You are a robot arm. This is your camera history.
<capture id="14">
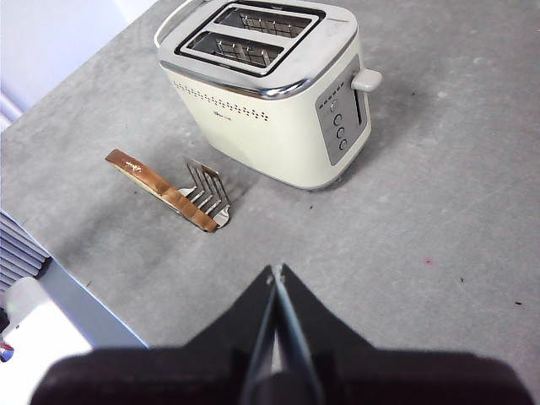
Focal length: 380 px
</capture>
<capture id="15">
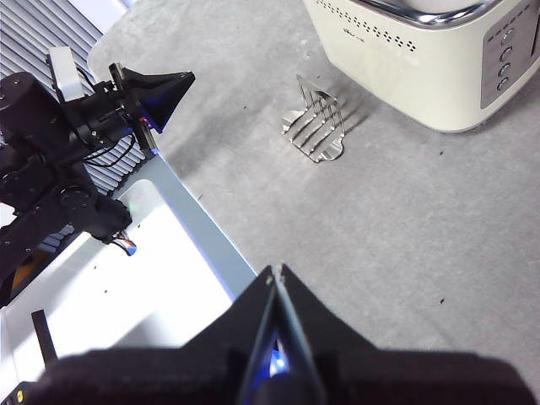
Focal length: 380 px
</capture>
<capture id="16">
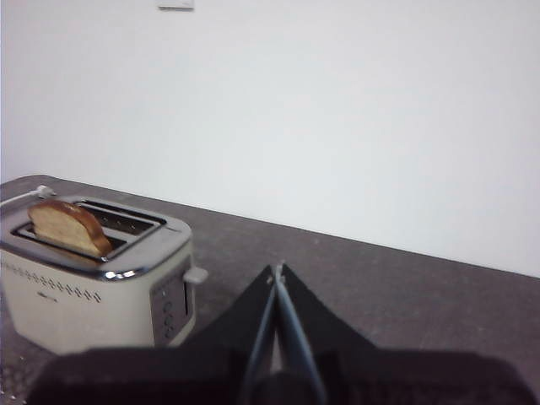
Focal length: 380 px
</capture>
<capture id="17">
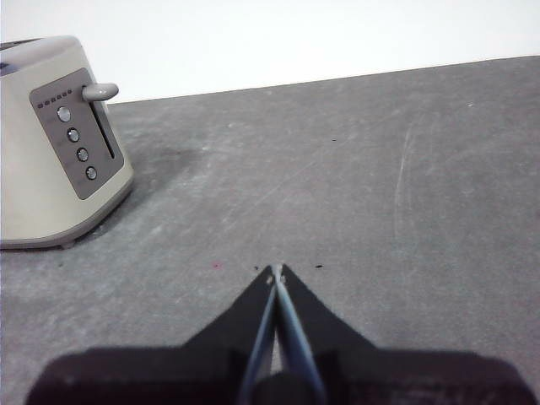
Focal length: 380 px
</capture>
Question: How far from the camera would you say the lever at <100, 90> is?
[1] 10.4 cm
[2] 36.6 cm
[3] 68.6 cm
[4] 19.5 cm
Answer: 2

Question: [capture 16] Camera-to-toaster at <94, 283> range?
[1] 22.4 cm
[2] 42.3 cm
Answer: 2

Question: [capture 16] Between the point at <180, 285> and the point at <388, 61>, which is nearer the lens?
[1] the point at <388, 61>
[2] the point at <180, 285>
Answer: 2

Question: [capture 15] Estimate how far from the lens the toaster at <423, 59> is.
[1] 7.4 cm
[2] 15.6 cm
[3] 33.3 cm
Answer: 3

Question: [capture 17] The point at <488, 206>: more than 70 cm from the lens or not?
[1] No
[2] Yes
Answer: 1

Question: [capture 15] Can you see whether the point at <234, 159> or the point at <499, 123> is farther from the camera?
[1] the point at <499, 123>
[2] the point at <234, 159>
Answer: 2

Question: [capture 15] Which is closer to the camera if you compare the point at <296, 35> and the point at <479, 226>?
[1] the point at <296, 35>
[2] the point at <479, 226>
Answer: 2

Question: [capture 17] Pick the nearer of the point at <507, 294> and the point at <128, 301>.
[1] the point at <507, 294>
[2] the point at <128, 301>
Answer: 1

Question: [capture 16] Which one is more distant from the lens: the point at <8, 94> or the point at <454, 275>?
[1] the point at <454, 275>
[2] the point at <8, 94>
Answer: 2

